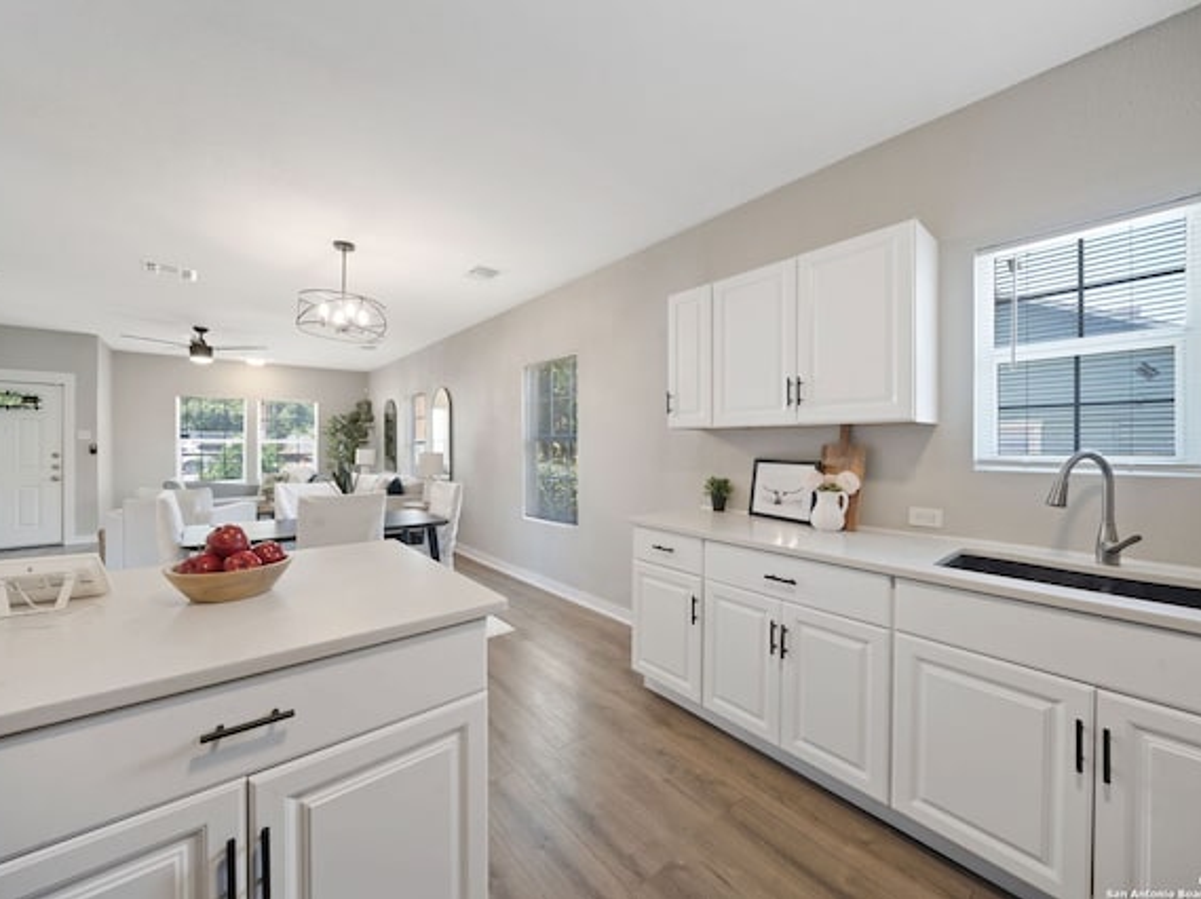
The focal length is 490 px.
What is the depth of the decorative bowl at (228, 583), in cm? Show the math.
Opposite edges: (166, 579), (288, 567)
Physical span ≈ 27.7 cm
Apparent span = √((288 - 166)² + (579 - 567)²) = 123 px
Depth = focal length × physical span / apparent span = 490 × 27.7 / 123 = 110.3 cm
